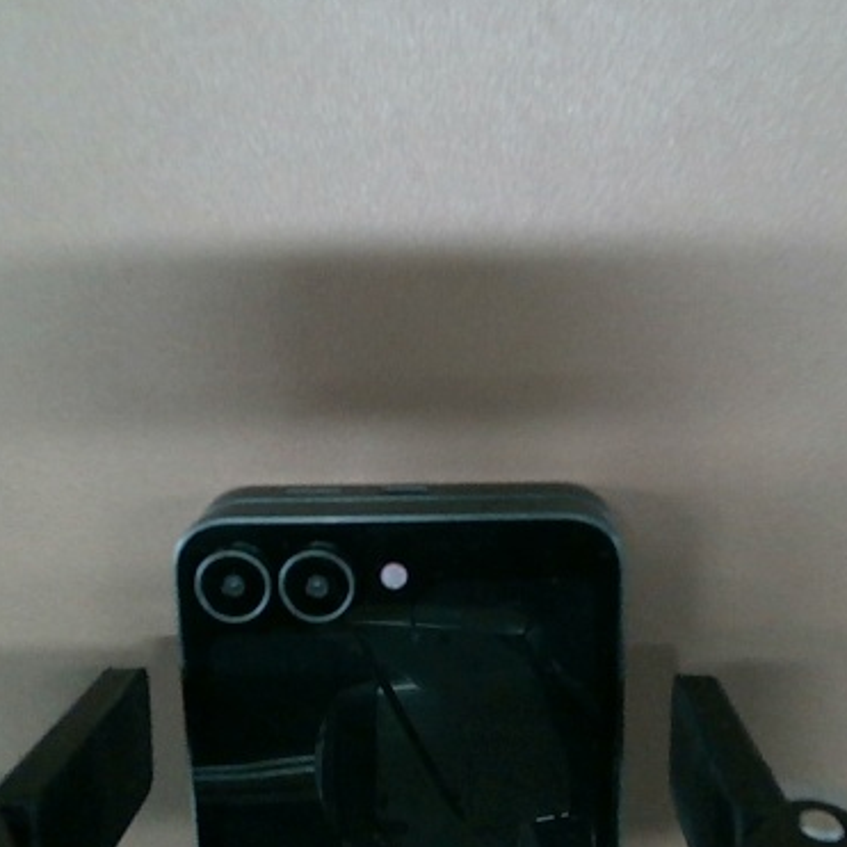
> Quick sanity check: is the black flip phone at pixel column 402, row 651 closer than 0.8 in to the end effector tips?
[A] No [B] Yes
A
